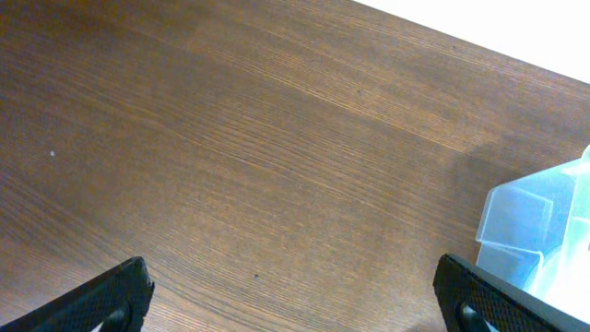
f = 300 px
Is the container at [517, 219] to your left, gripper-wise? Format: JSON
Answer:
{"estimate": false}
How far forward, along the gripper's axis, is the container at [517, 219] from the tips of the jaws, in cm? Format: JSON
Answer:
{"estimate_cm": 19.9}
